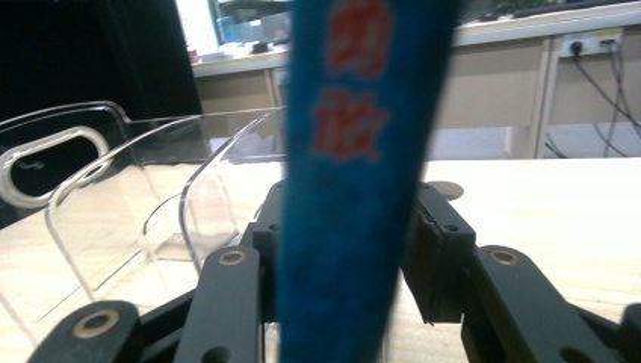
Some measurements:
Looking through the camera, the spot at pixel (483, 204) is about 0.31 m away.
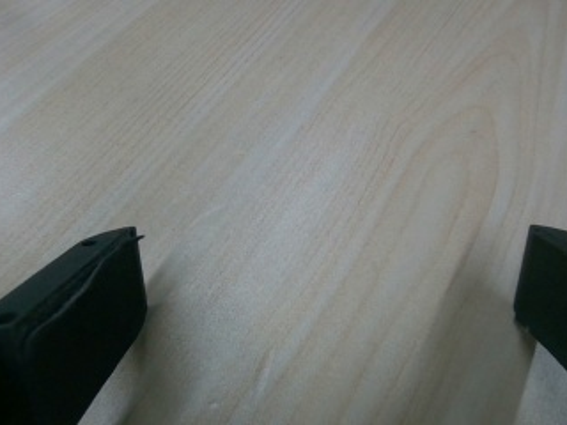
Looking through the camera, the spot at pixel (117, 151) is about 0.13 m away.
